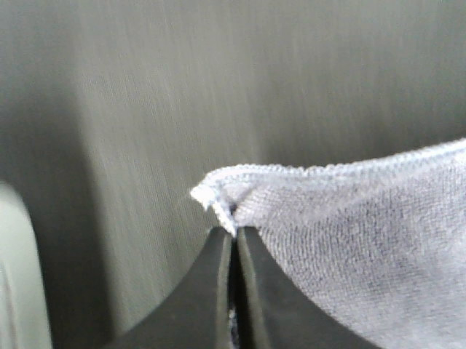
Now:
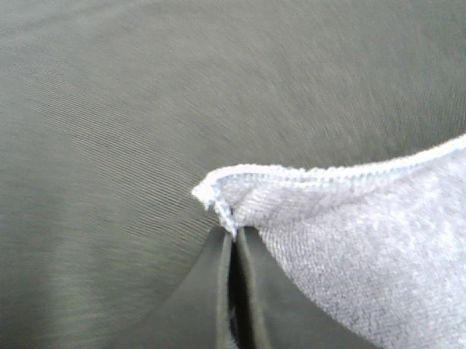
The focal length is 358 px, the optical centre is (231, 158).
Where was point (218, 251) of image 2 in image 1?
on the gripper
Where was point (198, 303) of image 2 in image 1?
on the gripper
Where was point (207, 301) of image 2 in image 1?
on the gripper
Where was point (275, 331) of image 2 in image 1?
on the gripper
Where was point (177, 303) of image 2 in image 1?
on the gripper
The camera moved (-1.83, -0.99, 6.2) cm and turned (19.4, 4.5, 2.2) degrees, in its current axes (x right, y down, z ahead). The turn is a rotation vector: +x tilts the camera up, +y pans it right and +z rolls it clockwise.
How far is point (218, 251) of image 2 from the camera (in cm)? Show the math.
Match in image 1: it moves with the camera, so can't triangulate
Estimated depth ≈ 9.7 cm
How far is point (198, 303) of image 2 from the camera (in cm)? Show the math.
Match in image 1: it moves with the camera, so can't triangulate
Estimated depth ≈ 7.4 cm
